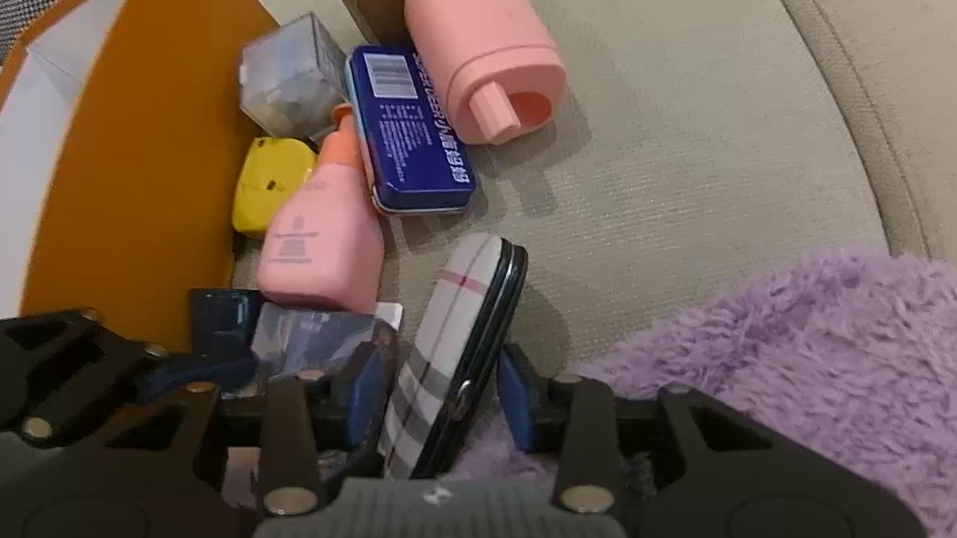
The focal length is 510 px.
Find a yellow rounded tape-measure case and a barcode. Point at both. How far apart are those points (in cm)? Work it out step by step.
Yellow rounded tape-measure case: at (271, 182), depth: about 23.1 cm
Barcode: at (393, 77), depth: about 21.3 cm
Difference across the image: about 7.4 cm
Depth difference = 23.1 - 21.3 = 1.8 cm
Distance = sqrt(difference across the image^2 + depth difference^2) = sqrt(7.4^2 + 1.8^2) = 7.6 cm
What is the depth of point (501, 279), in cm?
13.7
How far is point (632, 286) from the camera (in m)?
0.185
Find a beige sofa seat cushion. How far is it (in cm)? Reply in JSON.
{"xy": [685, 64], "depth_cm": 21.2}
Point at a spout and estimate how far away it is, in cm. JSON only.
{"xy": [483, 44], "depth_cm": 18.5}
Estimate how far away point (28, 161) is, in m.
0.284
